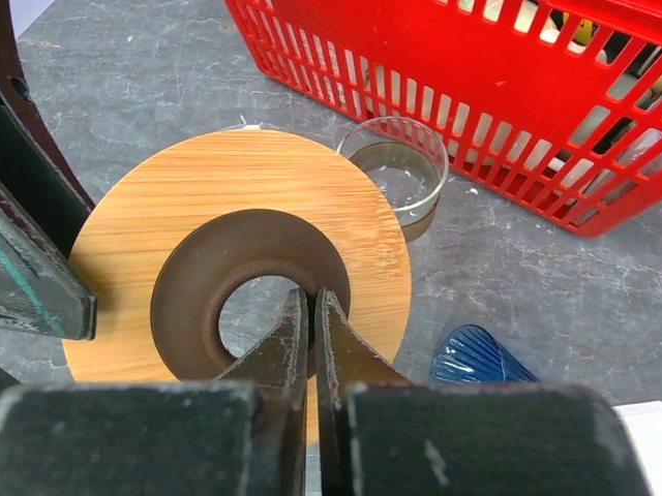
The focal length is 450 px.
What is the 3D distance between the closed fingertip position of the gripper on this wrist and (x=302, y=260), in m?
0.014

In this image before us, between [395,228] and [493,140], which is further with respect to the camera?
[493,140]

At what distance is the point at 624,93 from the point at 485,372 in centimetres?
20.5

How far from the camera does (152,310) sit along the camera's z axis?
0.453 ft

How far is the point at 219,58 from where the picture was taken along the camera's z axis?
51.7 cm

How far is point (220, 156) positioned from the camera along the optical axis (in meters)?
0.140

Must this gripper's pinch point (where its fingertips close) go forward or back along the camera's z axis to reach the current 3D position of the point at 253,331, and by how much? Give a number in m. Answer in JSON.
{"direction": "forward", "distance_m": 0.237}

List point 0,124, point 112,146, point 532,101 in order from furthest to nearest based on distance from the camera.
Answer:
point 112,146
point 532,101
point 0,124

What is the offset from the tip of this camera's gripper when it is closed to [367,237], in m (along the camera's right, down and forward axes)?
(0.019, -0.022, 0.004)

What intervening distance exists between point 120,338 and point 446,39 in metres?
0.260

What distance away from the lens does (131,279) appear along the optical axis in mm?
136

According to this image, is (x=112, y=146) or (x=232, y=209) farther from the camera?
(x=112, y=146)

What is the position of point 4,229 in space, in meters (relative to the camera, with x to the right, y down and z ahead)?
(-0.084, -0.005, 0.111)

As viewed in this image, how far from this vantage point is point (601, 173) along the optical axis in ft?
1.013

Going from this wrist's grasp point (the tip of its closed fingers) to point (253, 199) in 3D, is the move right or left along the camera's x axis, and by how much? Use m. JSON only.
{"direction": "left", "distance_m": 0.019}

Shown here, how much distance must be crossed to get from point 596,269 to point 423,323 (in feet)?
0.510

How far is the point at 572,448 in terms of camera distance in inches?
1.24

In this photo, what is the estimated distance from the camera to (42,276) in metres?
0.116

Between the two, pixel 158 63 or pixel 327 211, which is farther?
pixel 158 63

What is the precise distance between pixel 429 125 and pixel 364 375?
13.02 inches

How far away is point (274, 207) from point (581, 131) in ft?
0.775

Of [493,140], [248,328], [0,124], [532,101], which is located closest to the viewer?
[0,124]

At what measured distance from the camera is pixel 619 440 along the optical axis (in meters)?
0.032

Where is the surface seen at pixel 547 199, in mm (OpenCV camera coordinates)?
(180, -40, 375)

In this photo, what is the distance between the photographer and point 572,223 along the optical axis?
1.248 ft

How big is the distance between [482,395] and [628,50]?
249 millimetres

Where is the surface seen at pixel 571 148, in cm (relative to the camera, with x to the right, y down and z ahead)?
(16.0, -6.6, 29.9)
